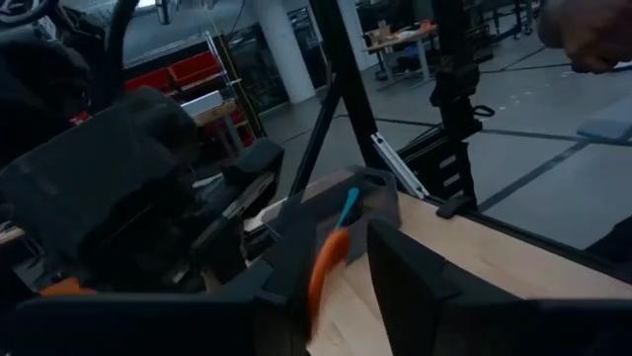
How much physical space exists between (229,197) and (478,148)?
8.904ft

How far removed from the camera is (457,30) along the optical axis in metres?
0.647

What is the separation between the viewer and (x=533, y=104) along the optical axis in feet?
9.489

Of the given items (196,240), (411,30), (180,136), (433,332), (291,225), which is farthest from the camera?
(411,30)

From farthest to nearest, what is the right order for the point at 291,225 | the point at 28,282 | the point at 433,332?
the point at 28,282
the point at 291,225
the point at 433,332

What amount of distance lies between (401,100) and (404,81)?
944 mm

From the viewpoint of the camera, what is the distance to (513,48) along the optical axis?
183.49 inches

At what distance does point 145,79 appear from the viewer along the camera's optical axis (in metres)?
3.833

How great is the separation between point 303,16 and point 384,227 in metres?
5.809

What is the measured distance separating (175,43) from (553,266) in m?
5.007

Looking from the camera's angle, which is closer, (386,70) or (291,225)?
(291,225)

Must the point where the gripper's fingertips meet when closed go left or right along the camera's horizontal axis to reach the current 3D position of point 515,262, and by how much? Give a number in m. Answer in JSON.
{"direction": "right", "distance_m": 0.217}

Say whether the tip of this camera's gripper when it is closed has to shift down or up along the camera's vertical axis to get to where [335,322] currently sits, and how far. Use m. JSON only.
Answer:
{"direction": "down", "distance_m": 0.149}

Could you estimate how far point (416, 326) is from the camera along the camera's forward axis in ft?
0.227

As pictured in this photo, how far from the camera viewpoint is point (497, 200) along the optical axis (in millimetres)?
1857

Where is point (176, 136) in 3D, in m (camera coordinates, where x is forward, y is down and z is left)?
(0.133, -0.018, 0.059)

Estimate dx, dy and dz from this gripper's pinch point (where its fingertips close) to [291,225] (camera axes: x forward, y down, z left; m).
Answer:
(0.460, 0.060, 0.056)

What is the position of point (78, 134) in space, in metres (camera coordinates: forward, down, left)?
(0.115, -0.017, 0.087)

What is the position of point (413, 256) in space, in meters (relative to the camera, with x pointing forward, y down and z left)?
(0.077, 0.018, -0.023)

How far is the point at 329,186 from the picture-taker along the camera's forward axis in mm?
586

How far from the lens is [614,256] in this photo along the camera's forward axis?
32.6 centimetres

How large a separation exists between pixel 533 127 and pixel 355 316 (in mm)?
2748

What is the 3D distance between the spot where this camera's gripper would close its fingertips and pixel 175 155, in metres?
0.079

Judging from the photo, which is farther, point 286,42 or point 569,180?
point 286,42

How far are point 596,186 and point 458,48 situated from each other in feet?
5.152

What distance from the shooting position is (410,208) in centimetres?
54.5

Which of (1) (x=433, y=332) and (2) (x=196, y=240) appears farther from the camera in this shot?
(2) (x=196, y=240)
